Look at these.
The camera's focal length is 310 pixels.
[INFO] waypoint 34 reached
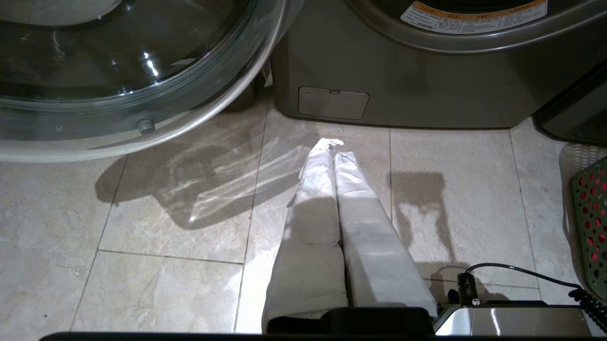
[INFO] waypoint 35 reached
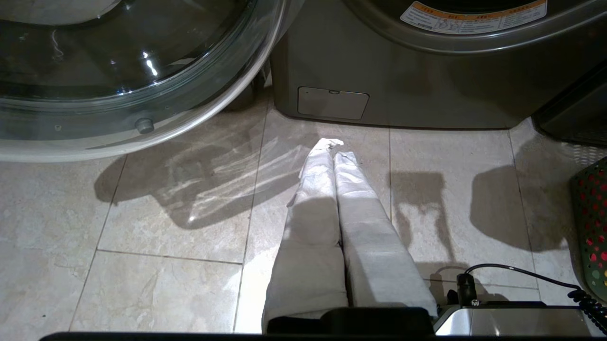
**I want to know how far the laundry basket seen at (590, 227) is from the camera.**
696 mm

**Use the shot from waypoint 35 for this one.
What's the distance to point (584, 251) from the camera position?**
707 mm

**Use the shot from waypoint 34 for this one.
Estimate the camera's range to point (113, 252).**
690 mm

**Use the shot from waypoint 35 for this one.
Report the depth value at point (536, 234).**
743 mm

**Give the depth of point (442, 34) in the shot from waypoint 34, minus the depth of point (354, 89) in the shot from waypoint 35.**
-127 mm

